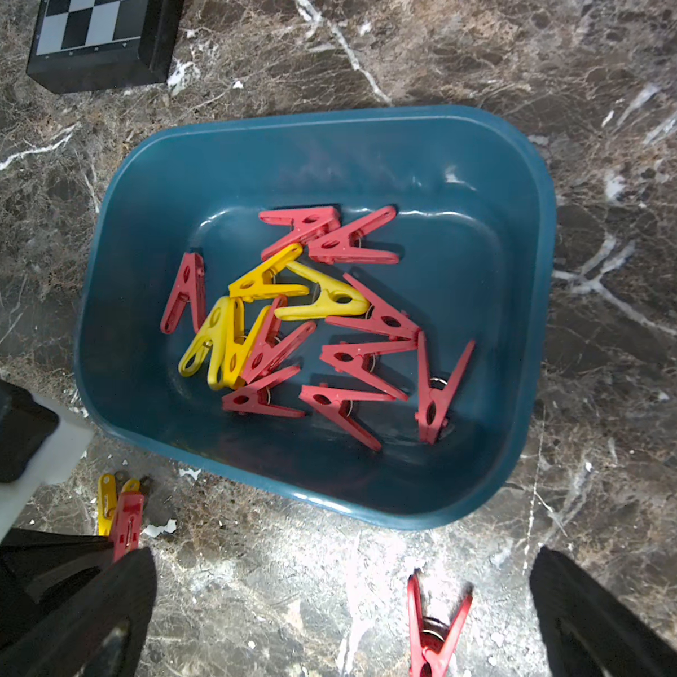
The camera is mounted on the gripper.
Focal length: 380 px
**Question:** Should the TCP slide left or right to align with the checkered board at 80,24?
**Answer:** left

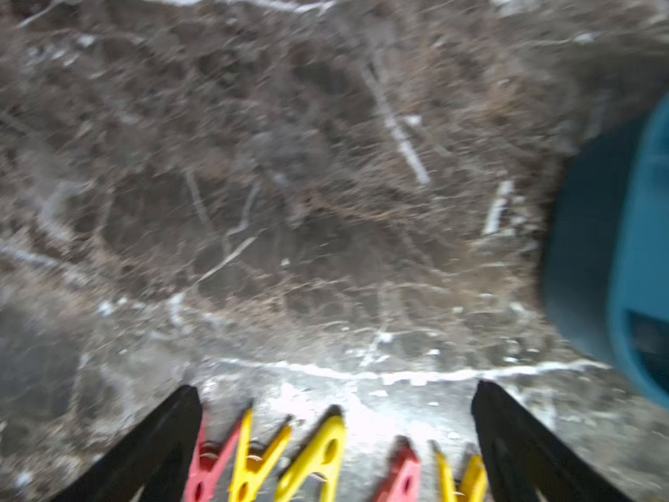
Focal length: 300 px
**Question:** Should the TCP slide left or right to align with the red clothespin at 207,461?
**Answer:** left

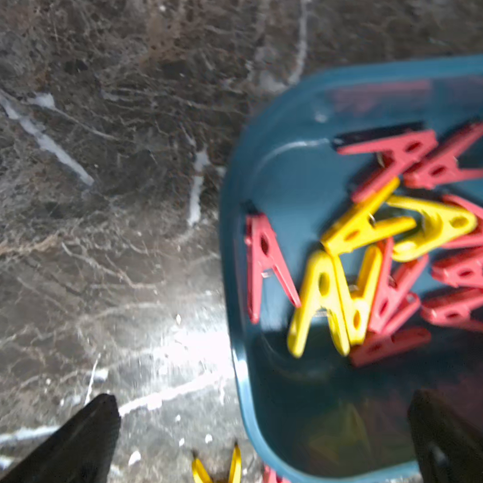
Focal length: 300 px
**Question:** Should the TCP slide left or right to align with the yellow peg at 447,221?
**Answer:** right

